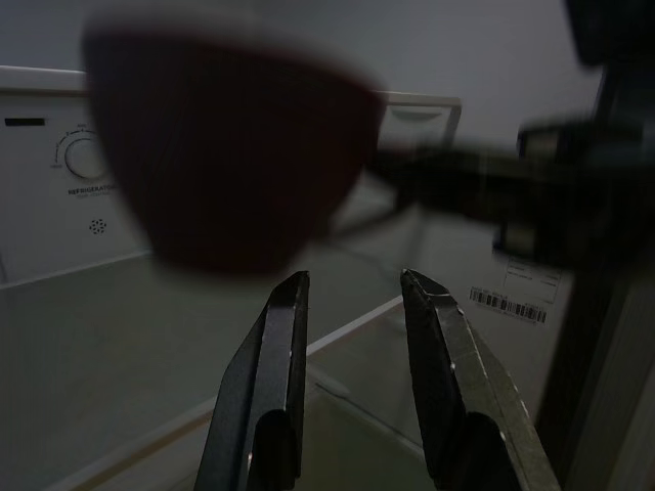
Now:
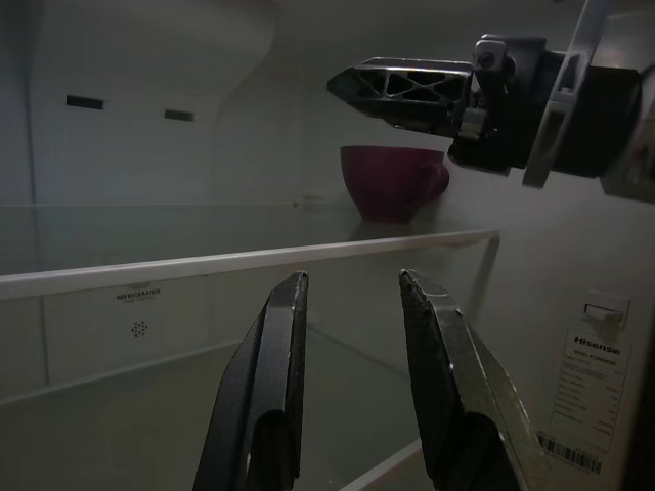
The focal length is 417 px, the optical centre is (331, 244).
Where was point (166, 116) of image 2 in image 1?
out of view
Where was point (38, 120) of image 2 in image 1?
out of view
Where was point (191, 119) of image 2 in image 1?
out of view
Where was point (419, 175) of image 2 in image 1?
moved
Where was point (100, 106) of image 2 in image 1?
out of view
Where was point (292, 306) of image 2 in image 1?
on the gripper
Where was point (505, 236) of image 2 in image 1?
[466, 105]
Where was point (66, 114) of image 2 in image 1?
out of view
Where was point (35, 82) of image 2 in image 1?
out of view
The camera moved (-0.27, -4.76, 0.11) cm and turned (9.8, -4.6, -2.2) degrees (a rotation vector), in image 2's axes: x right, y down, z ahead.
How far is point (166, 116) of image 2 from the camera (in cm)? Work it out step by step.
In image 1: out of view, so can't triangulate
Estimated depth ≈ 41.9 cm
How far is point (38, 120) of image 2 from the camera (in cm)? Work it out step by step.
In image 1: out of view, so can't triangulate
Estimated depth ≈ 35.6 cm
